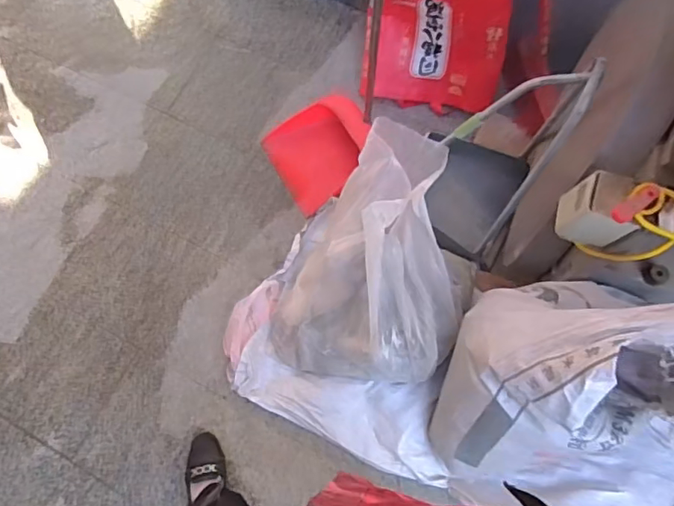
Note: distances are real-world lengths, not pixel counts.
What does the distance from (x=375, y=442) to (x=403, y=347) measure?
0.958ft

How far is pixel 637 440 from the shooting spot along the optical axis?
3.839ft

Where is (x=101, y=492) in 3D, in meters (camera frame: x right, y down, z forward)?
(-0.553, 0.561, 1.102)

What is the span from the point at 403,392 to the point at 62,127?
1165 mm

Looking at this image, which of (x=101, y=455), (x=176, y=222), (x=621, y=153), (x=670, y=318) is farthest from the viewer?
(x=176, y=222)

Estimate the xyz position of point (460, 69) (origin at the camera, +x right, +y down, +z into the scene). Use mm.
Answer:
(311, -480, 1392)

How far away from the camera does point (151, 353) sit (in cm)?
119.6

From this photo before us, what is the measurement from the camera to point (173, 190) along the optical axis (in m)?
1.33

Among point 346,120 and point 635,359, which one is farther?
point 346,120

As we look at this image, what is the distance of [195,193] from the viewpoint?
1334mm

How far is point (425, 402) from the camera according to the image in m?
1.16

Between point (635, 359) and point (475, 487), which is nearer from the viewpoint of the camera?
point (635, 359)

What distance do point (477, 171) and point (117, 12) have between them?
1.19 metres

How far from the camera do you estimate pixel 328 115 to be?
132.3 cm

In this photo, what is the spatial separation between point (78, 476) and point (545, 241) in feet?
3.80

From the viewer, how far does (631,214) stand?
0.81 meters

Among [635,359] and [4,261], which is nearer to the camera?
[635,359]

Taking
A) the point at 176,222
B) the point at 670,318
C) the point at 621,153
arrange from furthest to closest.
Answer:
the point at 176,222 → the point at 621,153 → the point at 670,318

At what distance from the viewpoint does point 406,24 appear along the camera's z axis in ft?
4.47

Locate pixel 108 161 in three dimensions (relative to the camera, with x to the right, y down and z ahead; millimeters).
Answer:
(-643, -258, 1327)

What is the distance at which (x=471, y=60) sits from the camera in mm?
1352

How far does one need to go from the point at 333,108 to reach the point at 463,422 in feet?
2.64

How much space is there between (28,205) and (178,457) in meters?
0.77
